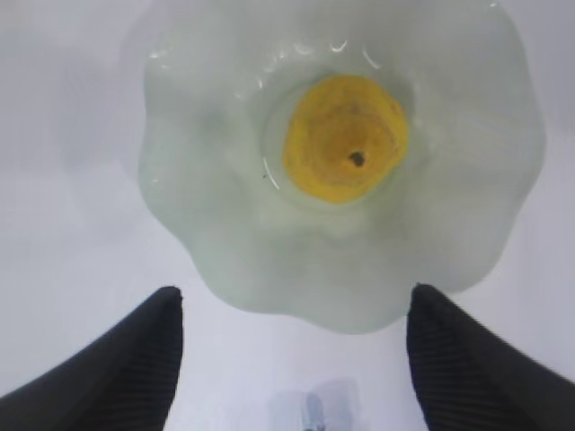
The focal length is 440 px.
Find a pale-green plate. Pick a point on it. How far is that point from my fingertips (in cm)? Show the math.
Where the fingertips would meet: at (296, 317), depth ≈ 12.0 cm
Pale-green plate: at (207, 206), depth ≈ 29.2 cm
Ahead = object depth - fingertip depth = 29.2 - 12.0 = 17.2 cm
Right of the fingertips ≈ -5.5 cm
Down from the fingertips ≈ -2.8 cm
Total distance = sqrt(ahead^2 + right^2 + down^2) = sqrt(17.2^2 + (-5.5)^2 + (-2.8)^2) = 18.3 cm
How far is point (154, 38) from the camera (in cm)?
29.0
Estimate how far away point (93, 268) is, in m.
0.294
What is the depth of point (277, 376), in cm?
29.5
